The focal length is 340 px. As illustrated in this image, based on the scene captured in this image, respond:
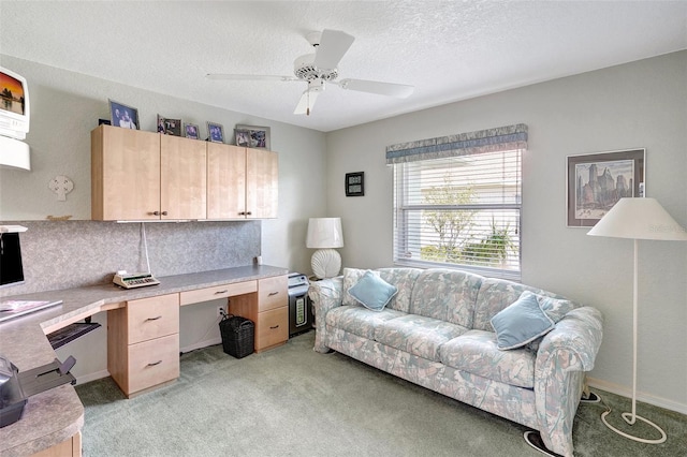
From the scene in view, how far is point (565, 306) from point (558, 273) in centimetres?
45

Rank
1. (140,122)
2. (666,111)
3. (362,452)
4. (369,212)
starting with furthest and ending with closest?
(369,212) > (140,122) > (666,111) > (362,452)

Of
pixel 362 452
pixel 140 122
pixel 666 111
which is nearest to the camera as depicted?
pixel 362 452

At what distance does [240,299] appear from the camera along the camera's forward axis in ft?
11.8

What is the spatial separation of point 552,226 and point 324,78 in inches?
87.5

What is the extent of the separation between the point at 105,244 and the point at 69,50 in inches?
58.5

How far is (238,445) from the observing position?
207 cm

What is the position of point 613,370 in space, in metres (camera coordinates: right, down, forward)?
(2.09, 1.10, 2.63)

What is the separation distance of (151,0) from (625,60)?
3158 mm

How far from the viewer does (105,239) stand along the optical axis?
2926 mm

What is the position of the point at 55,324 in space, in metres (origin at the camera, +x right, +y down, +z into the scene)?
(-1.68, 0.56, 1.98)

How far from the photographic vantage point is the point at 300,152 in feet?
14.6

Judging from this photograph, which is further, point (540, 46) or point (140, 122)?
point (140, 122)

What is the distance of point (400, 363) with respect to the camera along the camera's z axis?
8.91 feet

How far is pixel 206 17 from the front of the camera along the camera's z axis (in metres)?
1.97

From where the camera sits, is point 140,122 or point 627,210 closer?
point 627,210

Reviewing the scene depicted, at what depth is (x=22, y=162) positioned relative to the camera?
222 centimetres

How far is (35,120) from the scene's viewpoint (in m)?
2.55

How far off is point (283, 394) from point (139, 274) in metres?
1.61

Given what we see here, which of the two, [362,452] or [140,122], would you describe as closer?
[362,452]

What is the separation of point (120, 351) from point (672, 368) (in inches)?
160

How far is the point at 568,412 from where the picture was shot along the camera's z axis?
1997 millimetres

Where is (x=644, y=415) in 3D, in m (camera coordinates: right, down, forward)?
(2.07, 1.29, 2.34)
